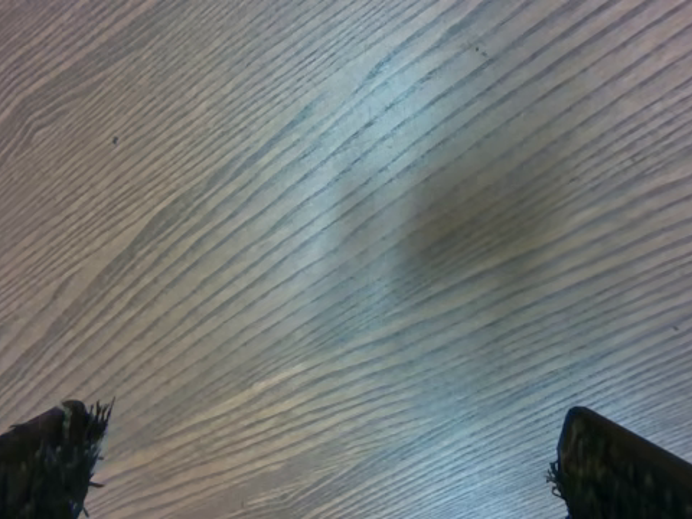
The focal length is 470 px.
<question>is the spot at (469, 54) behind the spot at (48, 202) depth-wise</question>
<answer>no</answer>
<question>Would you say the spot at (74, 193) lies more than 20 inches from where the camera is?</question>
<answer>no</answer>
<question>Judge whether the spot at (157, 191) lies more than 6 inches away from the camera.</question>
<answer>yes</answer>
